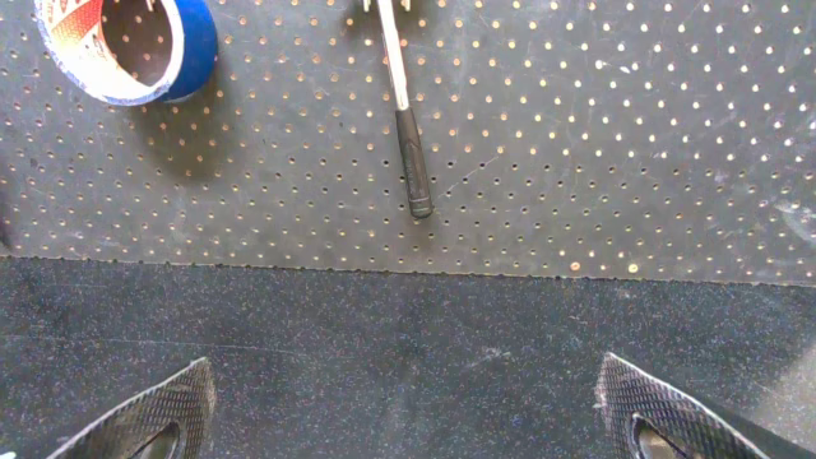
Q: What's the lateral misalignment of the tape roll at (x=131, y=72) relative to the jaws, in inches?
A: left: 8.4 inches
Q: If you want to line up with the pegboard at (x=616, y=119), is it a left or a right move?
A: right
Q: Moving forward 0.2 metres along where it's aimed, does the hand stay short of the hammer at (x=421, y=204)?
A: yes
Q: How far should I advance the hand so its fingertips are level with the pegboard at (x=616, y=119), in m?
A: around 0.242 metres
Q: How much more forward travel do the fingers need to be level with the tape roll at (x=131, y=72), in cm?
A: around 26.0 centimetres
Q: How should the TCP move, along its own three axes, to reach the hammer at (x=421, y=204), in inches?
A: right: 0.3 inches, down: 2.7 inches, forward: 9.6 inches
